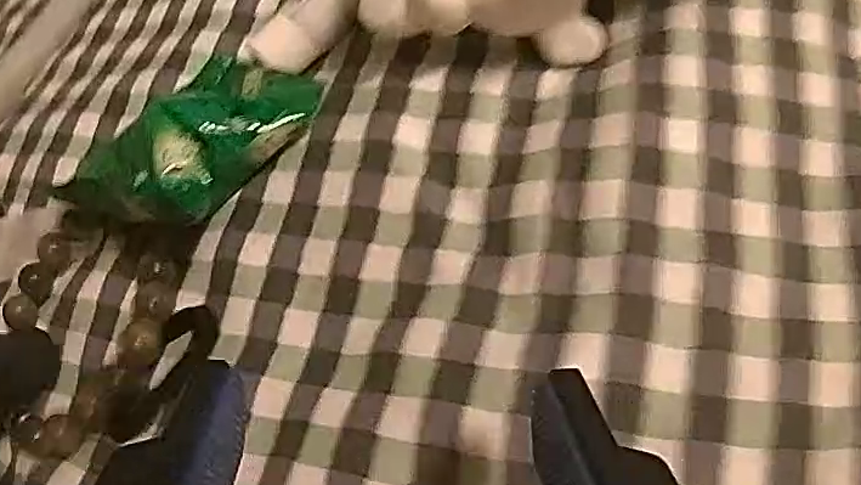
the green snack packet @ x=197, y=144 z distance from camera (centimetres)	19.6
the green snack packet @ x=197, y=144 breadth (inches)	1.3
